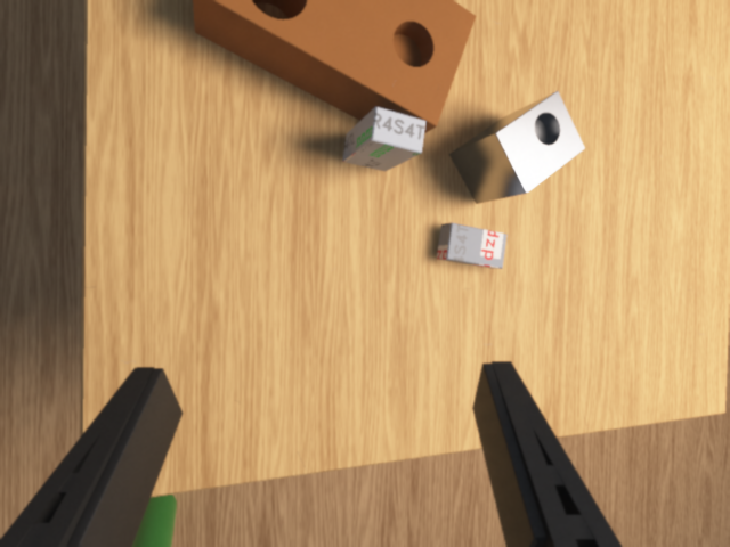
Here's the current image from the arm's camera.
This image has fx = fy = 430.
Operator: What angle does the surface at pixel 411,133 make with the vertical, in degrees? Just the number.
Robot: 90
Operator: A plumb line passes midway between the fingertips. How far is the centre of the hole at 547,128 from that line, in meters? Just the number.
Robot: 0.24
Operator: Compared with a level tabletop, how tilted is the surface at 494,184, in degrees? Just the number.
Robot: 90
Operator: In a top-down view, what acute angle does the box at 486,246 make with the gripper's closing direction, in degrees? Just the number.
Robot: 10
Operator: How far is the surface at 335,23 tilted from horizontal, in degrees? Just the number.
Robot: 0
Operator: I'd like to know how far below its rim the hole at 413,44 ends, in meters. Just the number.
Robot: 0.02
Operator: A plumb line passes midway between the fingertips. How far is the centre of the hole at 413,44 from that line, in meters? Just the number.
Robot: 0.20
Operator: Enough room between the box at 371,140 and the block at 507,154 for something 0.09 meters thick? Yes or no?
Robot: no
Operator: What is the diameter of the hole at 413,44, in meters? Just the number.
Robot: 0.03
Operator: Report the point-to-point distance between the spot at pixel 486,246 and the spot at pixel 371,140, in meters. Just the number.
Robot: 0.14
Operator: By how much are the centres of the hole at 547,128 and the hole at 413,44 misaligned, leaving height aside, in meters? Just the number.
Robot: 0.11
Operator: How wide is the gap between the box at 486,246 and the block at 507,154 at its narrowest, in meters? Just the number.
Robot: 0.02
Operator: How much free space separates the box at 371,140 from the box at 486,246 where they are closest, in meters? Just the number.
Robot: 0.06
